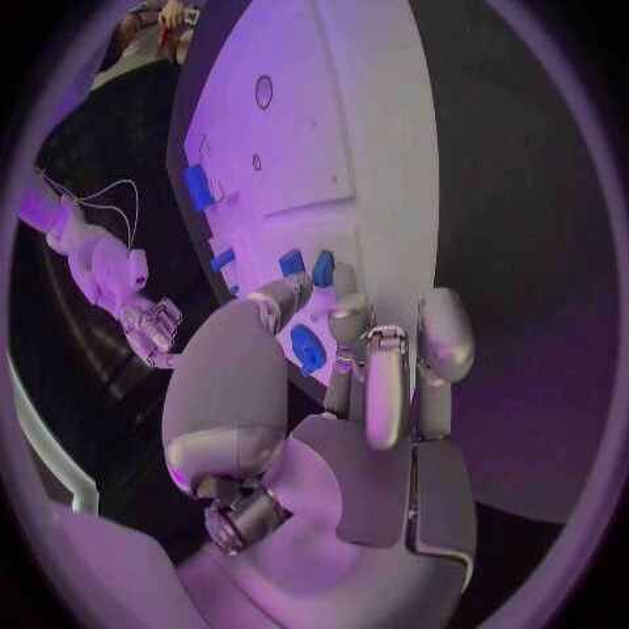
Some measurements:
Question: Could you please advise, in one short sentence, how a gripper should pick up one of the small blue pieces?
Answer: Close the fingers gently around its sides and lift it slowly, without knocking the pieces nearby.

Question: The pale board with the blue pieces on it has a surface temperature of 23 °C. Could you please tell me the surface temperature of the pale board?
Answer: It is 23 °C.

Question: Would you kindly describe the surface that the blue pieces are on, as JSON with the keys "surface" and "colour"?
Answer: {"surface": "a smooth, flat panel or board", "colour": "pale, with a purple tint"}

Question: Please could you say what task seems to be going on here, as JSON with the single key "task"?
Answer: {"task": "a robot hand seems to be reaching for or handling small blue pieces on a board"}

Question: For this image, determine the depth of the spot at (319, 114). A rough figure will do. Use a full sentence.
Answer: The camera sees the spot at (319, 114) at a depth of 9 centimetres.

